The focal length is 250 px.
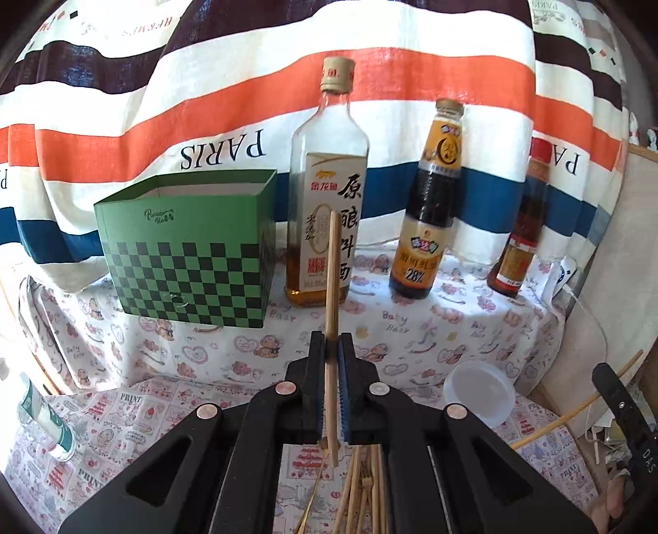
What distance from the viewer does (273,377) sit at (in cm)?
29.8

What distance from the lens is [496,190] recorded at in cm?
21.5

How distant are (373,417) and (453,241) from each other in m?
0.263

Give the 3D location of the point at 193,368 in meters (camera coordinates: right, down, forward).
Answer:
(-0.176, 0.124, 0.284)

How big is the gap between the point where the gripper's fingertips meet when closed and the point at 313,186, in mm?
135

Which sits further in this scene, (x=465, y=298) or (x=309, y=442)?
(x=465, y=298)

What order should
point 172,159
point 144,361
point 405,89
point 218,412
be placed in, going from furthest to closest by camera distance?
point 144,361 → point 172,159 → point 405,89 → point 218,412

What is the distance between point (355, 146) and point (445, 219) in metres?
0.133

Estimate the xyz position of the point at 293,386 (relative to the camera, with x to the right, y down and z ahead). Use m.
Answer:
(-0.011, 0.038, 0.078)

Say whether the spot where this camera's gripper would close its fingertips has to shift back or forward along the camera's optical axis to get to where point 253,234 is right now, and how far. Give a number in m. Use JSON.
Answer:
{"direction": "forward", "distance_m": 0.057}

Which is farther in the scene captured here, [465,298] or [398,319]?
[465,298]

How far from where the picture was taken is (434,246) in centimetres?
27.1

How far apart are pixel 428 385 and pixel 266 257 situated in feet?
1.037

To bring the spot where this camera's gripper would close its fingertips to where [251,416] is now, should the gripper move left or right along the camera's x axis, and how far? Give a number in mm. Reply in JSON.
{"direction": "left", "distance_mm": 22}

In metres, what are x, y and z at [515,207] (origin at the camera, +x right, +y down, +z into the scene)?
(0.217, -0.078, 0.225)

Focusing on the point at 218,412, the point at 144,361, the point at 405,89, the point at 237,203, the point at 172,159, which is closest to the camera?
the point at 218,412

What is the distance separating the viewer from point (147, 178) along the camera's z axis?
242 millimetres

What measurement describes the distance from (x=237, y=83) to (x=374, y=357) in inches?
14.58

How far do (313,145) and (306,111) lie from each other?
0.067m

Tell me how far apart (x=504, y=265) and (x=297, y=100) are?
0.363 m

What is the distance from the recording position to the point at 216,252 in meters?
0.192

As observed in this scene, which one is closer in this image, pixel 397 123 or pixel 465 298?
pixel 397 123

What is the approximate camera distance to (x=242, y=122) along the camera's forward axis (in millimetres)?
248

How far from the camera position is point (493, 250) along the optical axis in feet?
0.817

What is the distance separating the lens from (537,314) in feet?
0.998

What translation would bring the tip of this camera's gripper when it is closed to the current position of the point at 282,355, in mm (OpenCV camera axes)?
(-53, 61, 156)

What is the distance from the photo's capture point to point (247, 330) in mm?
261
